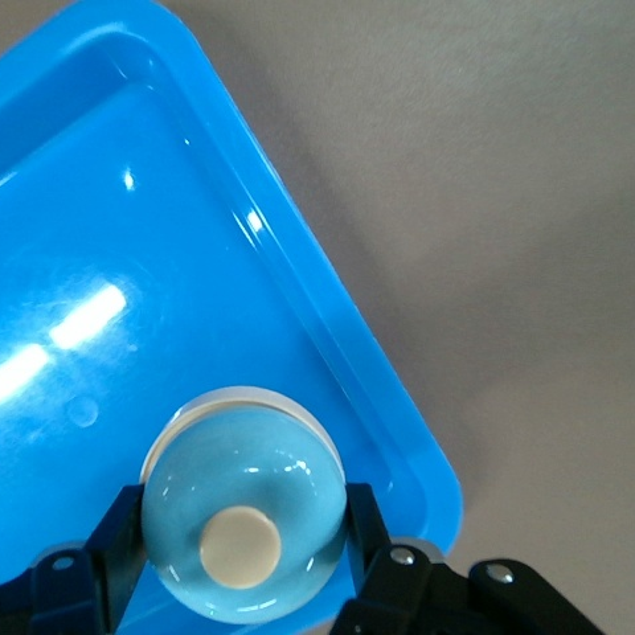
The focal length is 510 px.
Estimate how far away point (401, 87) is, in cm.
21.2
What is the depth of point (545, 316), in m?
0.223
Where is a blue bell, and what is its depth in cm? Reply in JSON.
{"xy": [241, 528], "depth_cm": 11.6}
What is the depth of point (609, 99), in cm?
20.6
